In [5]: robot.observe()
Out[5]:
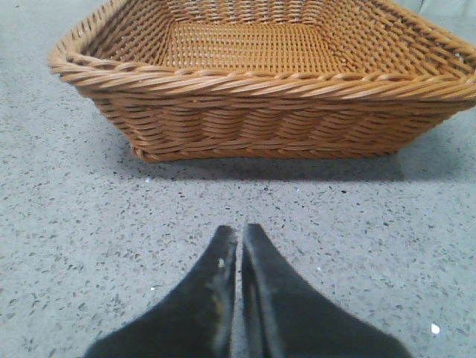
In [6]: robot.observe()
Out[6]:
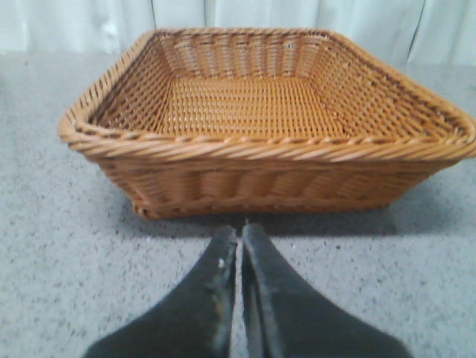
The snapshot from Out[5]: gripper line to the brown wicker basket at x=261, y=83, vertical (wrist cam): up: 1.9 inches
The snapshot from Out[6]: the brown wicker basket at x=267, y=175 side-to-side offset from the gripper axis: right: 0.7 inches
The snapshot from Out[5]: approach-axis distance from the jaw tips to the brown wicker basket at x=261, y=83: 2.9 inches
